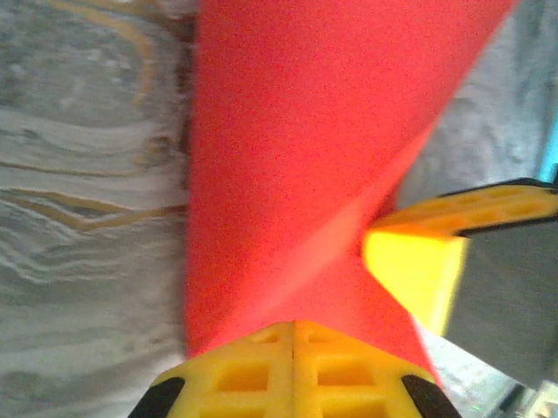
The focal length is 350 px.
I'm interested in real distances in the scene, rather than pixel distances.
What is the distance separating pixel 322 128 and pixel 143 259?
2.46 inches

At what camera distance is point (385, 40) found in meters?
0.115

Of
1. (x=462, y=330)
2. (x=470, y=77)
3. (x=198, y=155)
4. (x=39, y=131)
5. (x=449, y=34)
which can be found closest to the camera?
(x=39, y=131)

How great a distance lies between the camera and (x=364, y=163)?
0.404ft

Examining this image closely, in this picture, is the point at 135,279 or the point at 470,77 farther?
the point at 470,77

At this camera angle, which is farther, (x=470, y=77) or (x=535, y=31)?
(x=535, y=31)

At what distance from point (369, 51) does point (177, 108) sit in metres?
0.068

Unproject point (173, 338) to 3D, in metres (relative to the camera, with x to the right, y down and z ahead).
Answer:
(-0.028, 0.034, 0.092)

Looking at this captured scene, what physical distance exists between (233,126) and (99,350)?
0.203 feet

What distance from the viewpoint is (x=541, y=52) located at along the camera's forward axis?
210 millimetres

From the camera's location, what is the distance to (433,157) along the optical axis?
157 mm

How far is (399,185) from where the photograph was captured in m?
0.143

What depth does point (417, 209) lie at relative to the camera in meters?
0.137

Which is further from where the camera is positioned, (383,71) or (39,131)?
(383,71)

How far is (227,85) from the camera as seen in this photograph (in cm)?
8.4

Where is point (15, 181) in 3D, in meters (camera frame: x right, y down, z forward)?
(-0.048, -0.005, 0.063)

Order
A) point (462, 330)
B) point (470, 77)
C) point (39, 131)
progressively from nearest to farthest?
point (39, 131) → point (462, 330) → point (470, 77)

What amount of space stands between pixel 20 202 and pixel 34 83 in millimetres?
22

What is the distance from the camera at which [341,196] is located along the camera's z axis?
0.119 meters

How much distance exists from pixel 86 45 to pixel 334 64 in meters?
0.065

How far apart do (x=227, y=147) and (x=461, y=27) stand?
0.123m

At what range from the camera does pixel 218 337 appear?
101 millimetres

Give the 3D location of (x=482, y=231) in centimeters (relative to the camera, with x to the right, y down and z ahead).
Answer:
(5.9, 0.7, 10.0)
